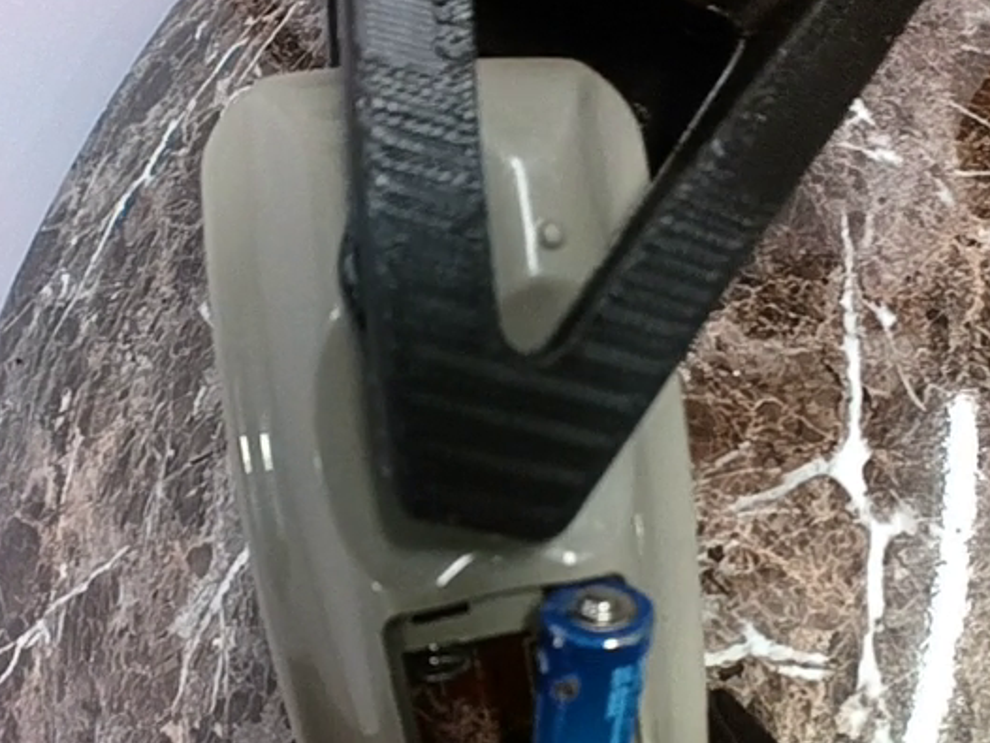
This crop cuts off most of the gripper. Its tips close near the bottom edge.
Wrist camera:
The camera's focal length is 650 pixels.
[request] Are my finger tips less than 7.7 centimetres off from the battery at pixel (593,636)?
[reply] yep
